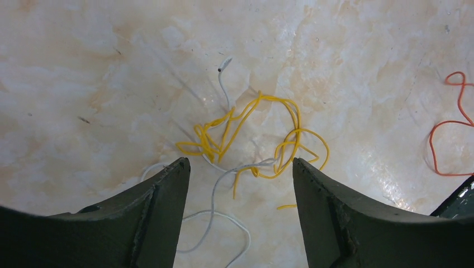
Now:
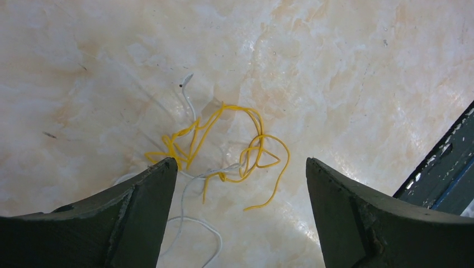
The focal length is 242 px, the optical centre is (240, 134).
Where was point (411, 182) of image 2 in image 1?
[465, 189]
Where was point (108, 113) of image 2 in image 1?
[140, 100]
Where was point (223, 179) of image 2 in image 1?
[255, 174]
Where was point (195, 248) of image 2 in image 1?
[223, 244]
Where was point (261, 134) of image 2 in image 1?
[298, 128]
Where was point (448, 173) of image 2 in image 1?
out of view
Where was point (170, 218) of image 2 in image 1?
[198, 212]
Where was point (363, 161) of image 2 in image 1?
[410, 162]
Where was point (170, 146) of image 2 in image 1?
[202, 137]
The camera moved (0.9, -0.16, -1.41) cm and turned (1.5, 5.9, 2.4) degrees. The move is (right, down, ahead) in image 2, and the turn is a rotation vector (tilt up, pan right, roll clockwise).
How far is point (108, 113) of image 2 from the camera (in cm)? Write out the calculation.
Same point in image 1: (140, 100)
Lens distortion: small
With the camera's turn undone = (140, 100) rotated by (-1.5, -5.9, -2.4) degrees = (109, 110)
Parallax in y = 110 − 113 = -3 px, too small to triangulate
Depth ≈ 18.9 cm
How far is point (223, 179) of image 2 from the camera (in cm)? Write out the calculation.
Same point in image 1: (255, 174)
Lens distortion: small
With the camera's turn undone = (255, 174) rotated by (-1.5, -5.9, -2.4) degrees = (232, 180)
Parallax in x = 232 − 223 = 9 px, too small to triangulate
Depth ≈ 22.9 cm
